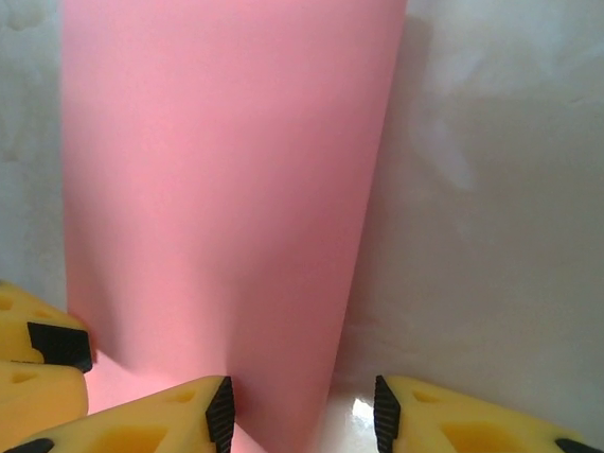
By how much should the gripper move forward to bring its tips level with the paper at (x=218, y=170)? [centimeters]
About 2.9 cm
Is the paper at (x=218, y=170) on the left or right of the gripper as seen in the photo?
Left
